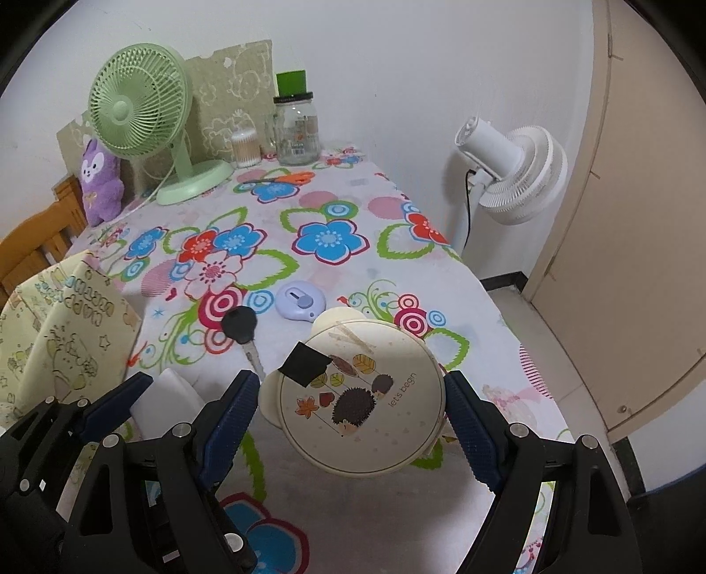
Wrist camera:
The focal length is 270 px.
Prompt: Tell me which of the round tin at x=362, y=397 and the spot at x=544, y=303 is more distant from the lens.
a) the round tin at x=362, y=397 b) the spot at x=544, y=303
Response: b

Prompt: How far does the camera sit from the spot at x=371, y=371?
a) 19.6 cm b) 11.6 cm
Response: b

Prompt: Checking: how far is the spot at x=150, y=371 from my camera right now?
a) 18.0 cm b) 25.4 cm c) 12.8 cm
Response: a

Prompt: Could you tell me how far apart the spot at x=336, y=173 and the round tin at x=362, y=397 really are?
a) 21.2 cm b) 40.5 cm c) 77.3 cm
Response: b

